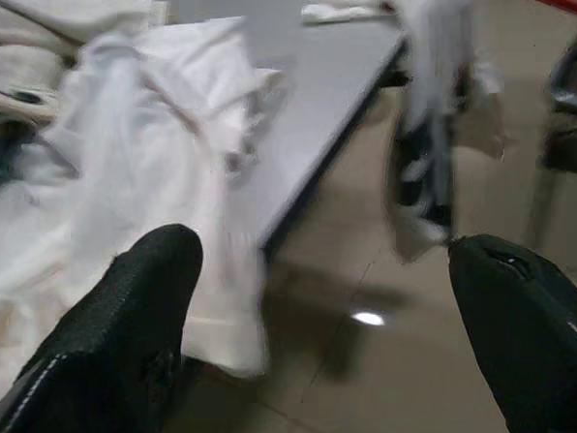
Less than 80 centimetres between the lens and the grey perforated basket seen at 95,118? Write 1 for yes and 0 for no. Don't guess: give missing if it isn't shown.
missing

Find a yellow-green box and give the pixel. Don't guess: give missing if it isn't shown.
missing

